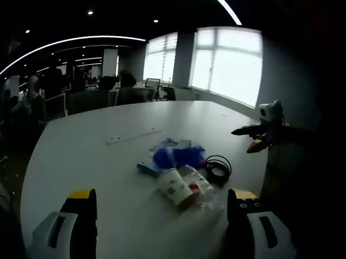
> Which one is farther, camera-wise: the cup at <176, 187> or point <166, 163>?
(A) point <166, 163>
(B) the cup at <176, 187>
A
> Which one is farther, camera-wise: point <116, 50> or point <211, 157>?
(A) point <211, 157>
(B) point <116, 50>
B
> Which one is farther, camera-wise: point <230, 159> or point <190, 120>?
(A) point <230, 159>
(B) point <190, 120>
B
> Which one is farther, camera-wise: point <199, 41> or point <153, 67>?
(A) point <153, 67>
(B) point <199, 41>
A
